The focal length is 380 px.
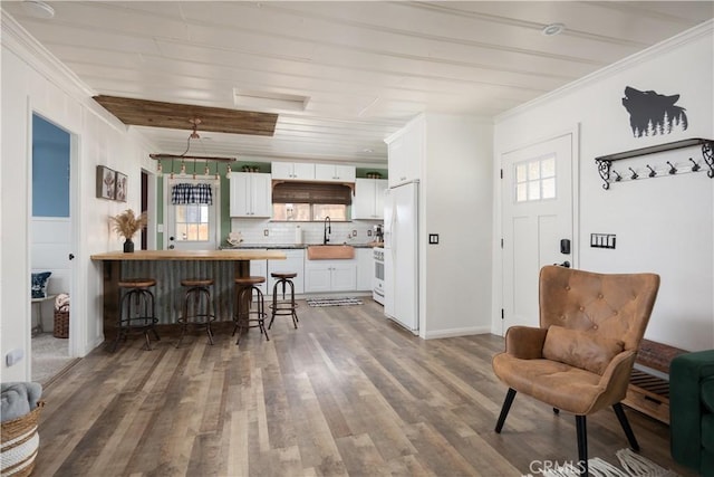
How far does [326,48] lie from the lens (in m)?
2.74

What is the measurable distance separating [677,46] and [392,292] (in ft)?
11.9

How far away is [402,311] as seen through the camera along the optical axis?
15.7 feet

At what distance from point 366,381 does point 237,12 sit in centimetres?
275

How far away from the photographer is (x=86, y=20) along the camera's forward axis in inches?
93.9

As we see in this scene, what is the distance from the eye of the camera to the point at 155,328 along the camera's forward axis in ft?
14.6

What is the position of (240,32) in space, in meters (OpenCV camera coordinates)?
(-0.78, -1.37, 2.53)

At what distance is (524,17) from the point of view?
235 centimetres

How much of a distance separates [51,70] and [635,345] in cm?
442

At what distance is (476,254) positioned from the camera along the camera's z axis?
14.7ft

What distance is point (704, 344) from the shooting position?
2.45 metres

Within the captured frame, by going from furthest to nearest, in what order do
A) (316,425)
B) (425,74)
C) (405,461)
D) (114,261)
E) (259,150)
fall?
(259,150) → (114,261) → (425,74) → (316,425) → (405,461)

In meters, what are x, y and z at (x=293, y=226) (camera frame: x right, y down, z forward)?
(-1.22, -0.24, 7.34)

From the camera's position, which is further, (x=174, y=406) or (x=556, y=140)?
(x=556, y=140)

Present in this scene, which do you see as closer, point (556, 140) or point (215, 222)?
point (556, 140)

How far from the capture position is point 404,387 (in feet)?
9.75

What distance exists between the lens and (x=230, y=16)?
2.33 m

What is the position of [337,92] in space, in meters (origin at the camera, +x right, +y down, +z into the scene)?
(-0.19, -1.39, 3.61)

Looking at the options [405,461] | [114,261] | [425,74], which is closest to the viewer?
[405,461]

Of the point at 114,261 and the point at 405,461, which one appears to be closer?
the point at 405,461

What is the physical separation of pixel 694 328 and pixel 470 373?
1.56 m

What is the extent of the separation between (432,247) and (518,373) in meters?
2.32

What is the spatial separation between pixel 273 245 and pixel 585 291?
5.64 m
